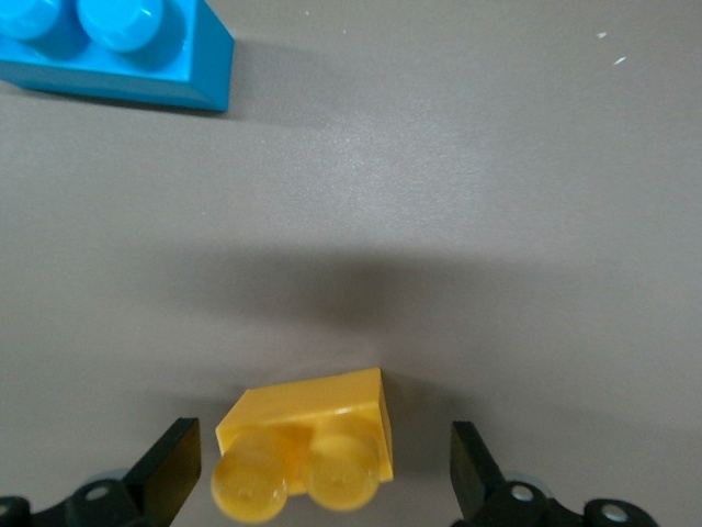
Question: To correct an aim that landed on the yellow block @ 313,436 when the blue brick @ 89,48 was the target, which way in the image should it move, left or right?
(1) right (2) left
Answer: (2)

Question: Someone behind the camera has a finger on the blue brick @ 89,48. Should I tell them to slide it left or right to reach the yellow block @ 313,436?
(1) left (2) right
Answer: (2)

